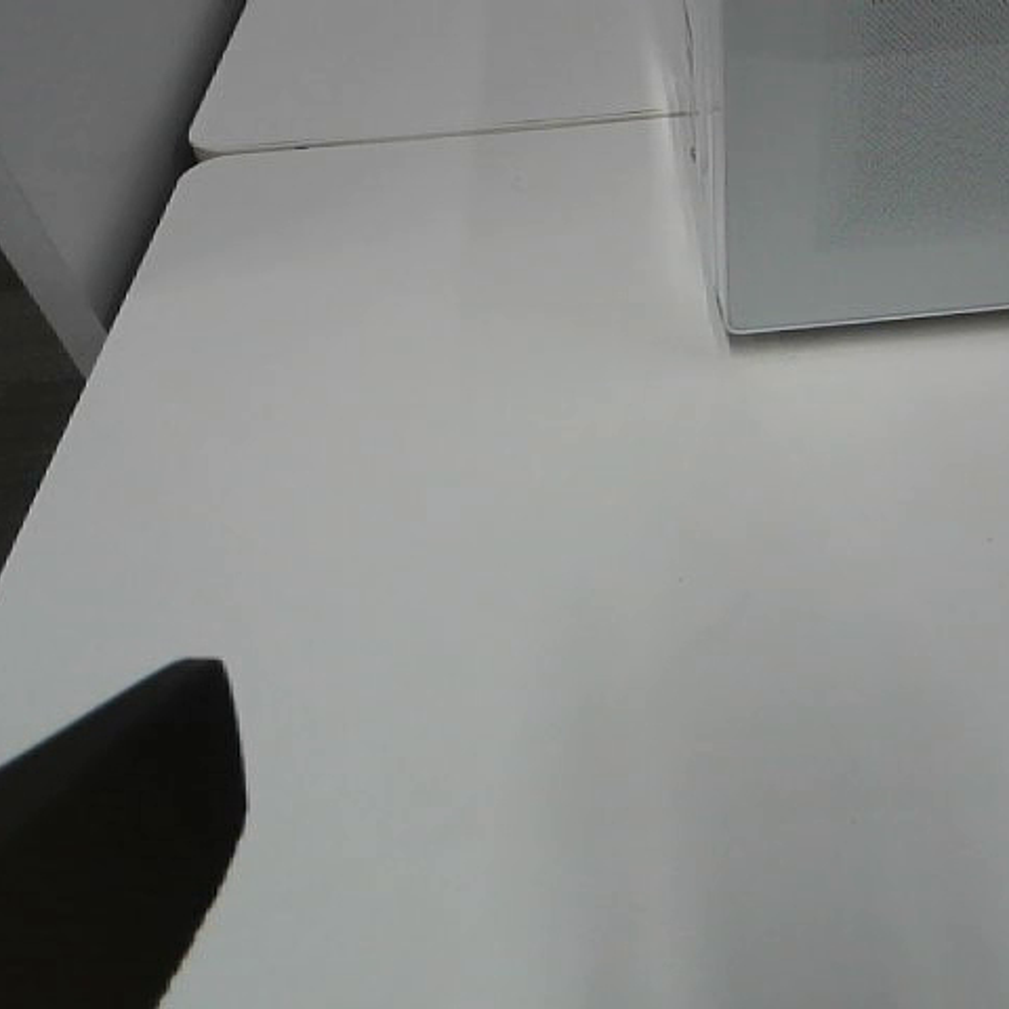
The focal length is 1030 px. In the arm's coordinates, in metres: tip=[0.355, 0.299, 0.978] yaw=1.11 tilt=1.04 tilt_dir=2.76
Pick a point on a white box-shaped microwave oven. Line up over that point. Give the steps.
White box-shaped microwave oven: pixel (907, 158)
Spot straight below the gripper: below the picture
Gap right in the picture ~ 0.090 m
Gap up in the picture ~ 0.324 m
Picture right, in the arm's axes = (cos(yaw), sin(yaw)) = (cos(1.11), sin(1.11)) = (0.445, 0.896)
Picture up, in the arm's axes = (-sin(yaw), cos(yaw)) = (-0.896, 0.445)
Move = gap right * picture right + gap up * picture up = 0.090 * (0.445, 0.896) + 0.324 * (-0.896, 0.445) = (-0.250, 0.225) m
Goal = tip + move = (0.355, 0.299) + (-0.250, 0.225) = (0.105, 0.524) m
Distance to move = sqrt((-0.250)**2 + 0.225**2) = 0.336 m
Lined up to begin with (within 0.02 m)? 0.336 >= 0.02, so no
